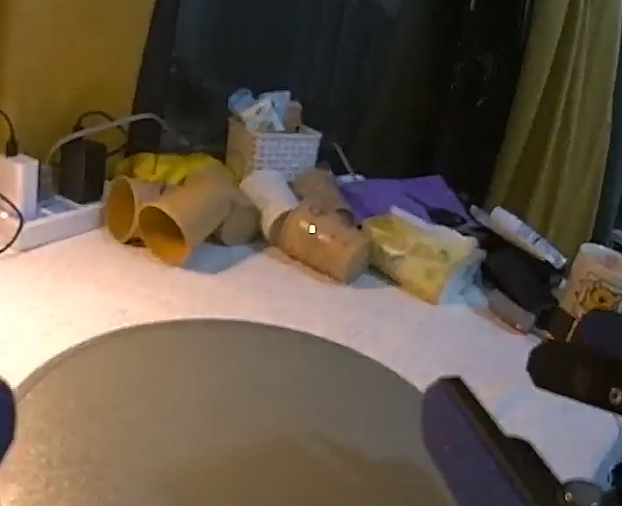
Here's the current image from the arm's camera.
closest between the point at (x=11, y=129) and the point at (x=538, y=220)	point at (x=11, y=129)
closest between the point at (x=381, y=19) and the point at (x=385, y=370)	point at (x=385, y=370)
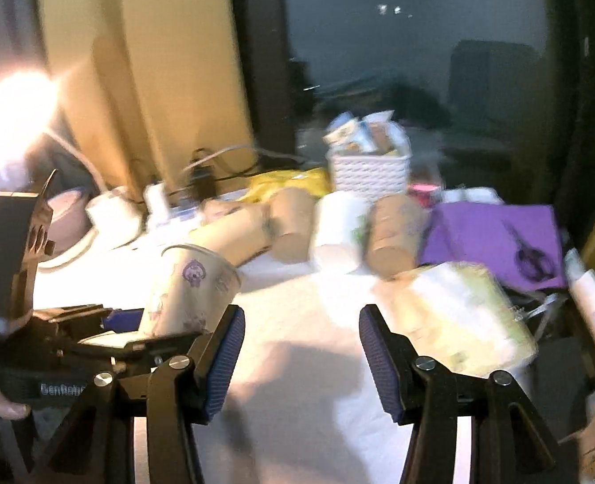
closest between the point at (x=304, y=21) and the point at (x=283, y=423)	point at (x=283, y=423)
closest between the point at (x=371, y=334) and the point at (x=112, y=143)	point at (x=371, y=334)
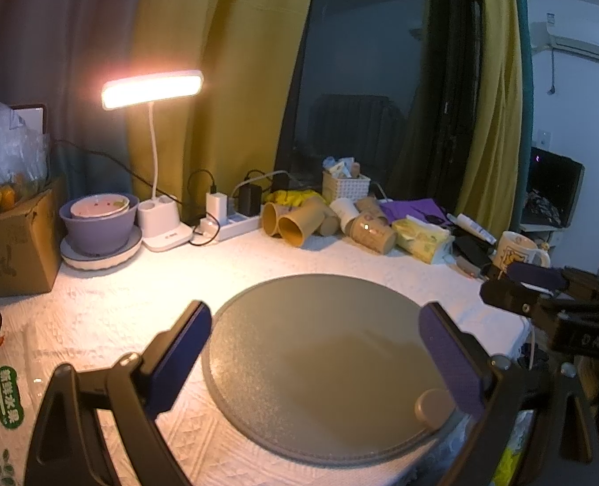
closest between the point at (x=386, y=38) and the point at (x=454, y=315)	point at (x=454, y=315)
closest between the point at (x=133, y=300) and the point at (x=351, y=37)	point at (x=133, y=300)
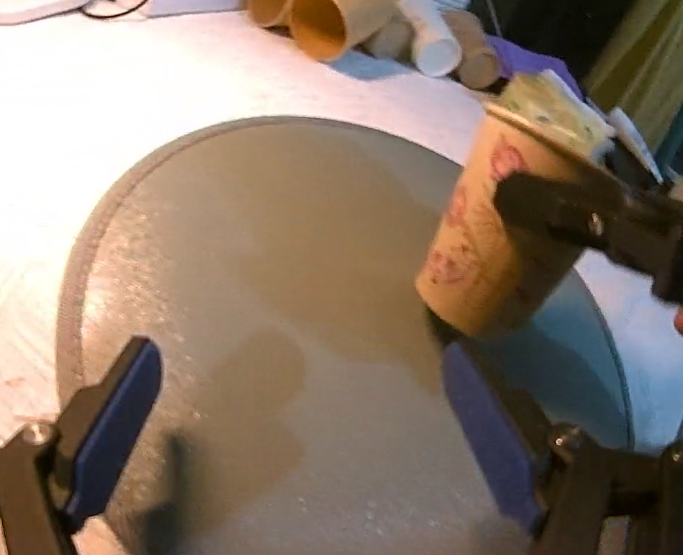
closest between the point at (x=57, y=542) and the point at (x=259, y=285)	point at (x=57, y=542)
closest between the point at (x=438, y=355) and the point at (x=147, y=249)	point at (x=147, y=249)
